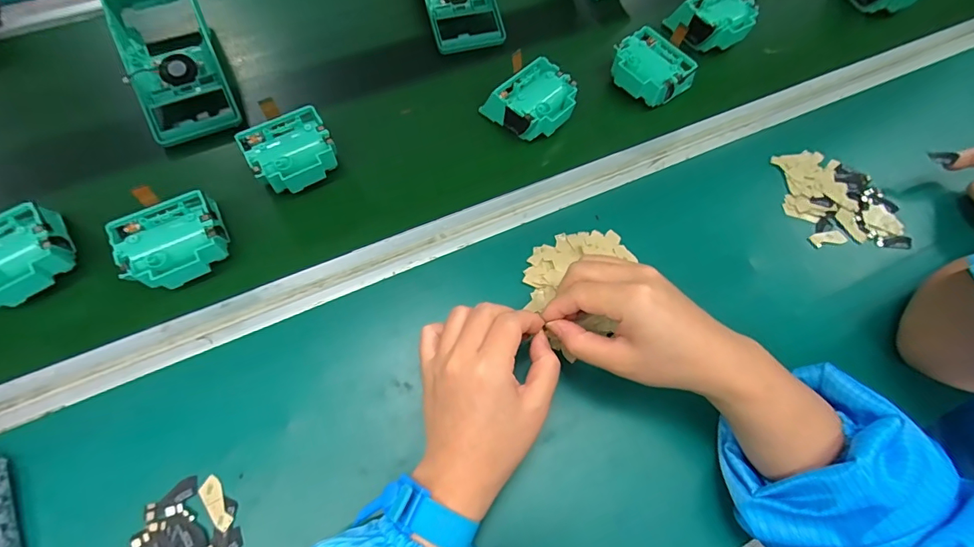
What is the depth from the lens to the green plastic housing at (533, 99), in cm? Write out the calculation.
Edge pixels: (559, 67), (509, 130)
Real span across the view ≈ 8.1 cm
Span in the image = √((559 − 509)² + (130 − 67)²) = 80 px
Focal length ≈ 460 px
Distance from the camera = focal length × real span / span in the image = 460 × 8.1 / 80 = 46.6 cm
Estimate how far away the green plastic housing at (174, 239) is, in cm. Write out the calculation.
Edge pixels: (116, 265), (224, 224)
Real span across the view ≈ 9.6 cm
Span in the image = √((224 − 116)² + (265 − 224)²) = 116 px
Distance from the camera = focal length × real span / span in the image = 460 × 9.6 / 116 = 38.1 cm
